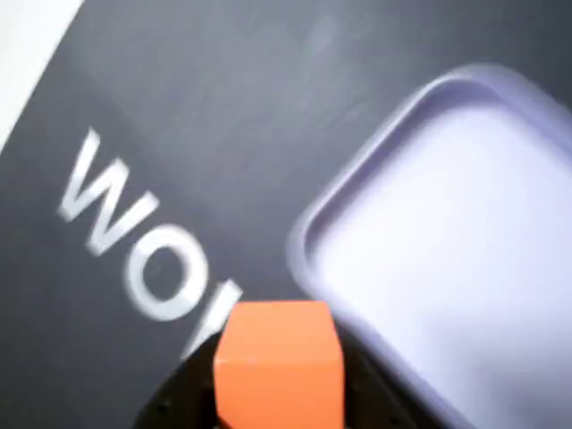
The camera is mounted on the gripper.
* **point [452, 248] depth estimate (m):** 0.100
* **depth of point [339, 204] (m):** 0.107
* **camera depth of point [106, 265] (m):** 0.137
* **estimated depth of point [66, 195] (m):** 0.142
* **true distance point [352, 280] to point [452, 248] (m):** 0.033
